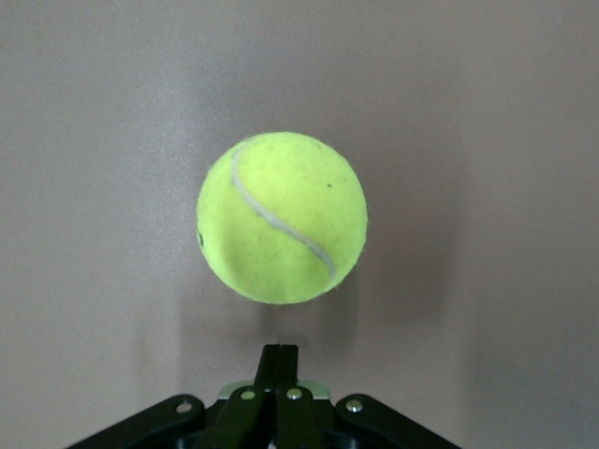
**Could you tell me the width of the tennis ball? No need to be exact. Spell it out.**
sixty-five millimetres

**Depth reading at the tennis ball? No need to be exact. Spell it out.**
one hundred twenty-one millimetres

